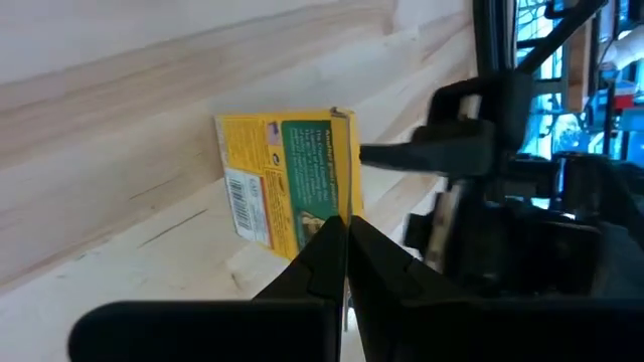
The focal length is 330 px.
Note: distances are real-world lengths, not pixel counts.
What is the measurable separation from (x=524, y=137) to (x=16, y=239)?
9.09 inches

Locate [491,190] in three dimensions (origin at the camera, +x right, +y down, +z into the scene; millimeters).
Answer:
(93, 6, 177)

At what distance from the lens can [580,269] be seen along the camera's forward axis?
14.7cm

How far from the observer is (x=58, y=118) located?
131 millimetres

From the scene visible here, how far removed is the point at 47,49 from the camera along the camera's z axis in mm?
126

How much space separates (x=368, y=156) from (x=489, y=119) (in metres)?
0.07

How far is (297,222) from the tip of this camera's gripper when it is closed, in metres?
0.04

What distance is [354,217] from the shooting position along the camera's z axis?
4.05 inches

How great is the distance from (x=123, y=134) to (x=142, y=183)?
0.02 m

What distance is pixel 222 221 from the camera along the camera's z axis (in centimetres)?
18.9

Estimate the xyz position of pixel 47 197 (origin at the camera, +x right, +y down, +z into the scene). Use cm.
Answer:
(-11.0, 0.7, 13.1)

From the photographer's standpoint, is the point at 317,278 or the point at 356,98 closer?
the point at 317,278

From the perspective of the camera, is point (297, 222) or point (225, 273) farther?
point (225, 273)

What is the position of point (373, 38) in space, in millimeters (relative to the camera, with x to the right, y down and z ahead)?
(44, -117, 272)

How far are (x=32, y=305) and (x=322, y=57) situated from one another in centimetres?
20.6

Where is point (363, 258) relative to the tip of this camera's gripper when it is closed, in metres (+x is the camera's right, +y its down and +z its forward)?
(0.000, 0.001, -0.027)

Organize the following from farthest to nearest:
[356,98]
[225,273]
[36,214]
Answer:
[356,98]
[225,273]
[36,214]

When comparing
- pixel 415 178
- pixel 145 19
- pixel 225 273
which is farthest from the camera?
pixel 415 178

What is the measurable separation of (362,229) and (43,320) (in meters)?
0.14

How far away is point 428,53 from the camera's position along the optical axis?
1.118 feet

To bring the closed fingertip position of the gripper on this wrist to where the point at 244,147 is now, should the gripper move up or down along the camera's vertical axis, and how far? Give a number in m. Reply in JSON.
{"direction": "up", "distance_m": 0.035}

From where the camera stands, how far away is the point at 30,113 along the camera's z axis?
0.12 meters

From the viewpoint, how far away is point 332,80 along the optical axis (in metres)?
0.24

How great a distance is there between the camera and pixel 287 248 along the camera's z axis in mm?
160

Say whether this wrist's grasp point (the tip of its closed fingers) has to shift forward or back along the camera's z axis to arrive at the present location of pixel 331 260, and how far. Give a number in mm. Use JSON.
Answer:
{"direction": "back", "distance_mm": 35}

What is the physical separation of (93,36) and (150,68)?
0.95 inches

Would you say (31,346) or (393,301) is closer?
(393,301)
